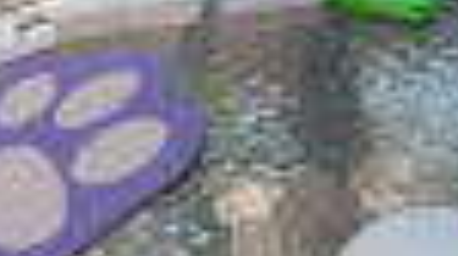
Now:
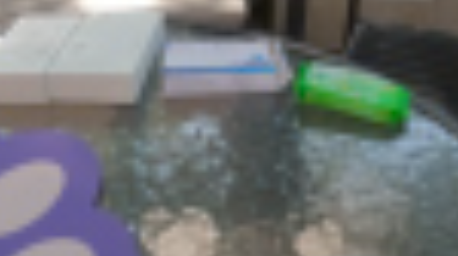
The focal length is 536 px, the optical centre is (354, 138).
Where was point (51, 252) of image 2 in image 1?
[128, 130]
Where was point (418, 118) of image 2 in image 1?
[444, 14]
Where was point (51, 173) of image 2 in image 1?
[126, 78]
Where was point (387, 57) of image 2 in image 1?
hidden
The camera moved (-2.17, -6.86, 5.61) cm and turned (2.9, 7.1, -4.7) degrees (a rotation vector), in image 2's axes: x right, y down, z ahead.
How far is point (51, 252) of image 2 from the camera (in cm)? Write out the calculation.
In image 1: (128, 130)
Lens distortion: too large to triangulate
Depth: about 26.6 cm
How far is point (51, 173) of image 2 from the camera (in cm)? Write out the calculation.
In image 1: (126, 78)
Lens distortion: too large to triangulate
Depth: about 31.9 cm
